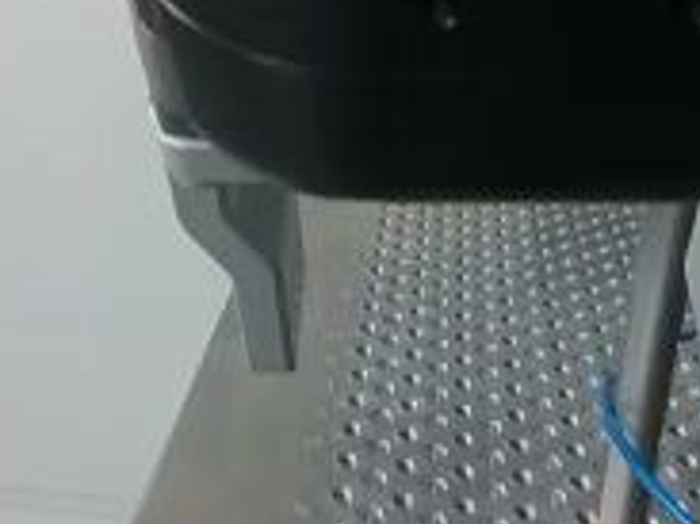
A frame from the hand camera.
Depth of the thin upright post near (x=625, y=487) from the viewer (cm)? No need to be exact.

It's roughly 26 cm from the lens.

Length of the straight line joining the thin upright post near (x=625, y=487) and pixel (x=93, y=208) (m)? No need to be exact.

Roughly 1.04 m in a straight line.

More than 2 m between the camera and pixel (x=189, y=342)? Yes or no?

No.

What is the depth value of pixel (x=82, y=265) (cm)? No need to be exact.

I'd estimate 127 cm.

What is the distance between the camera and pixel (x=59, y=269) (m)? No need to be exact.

1.27 m, roughly.

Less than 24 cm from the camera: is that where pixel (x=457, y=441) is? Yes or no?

No.

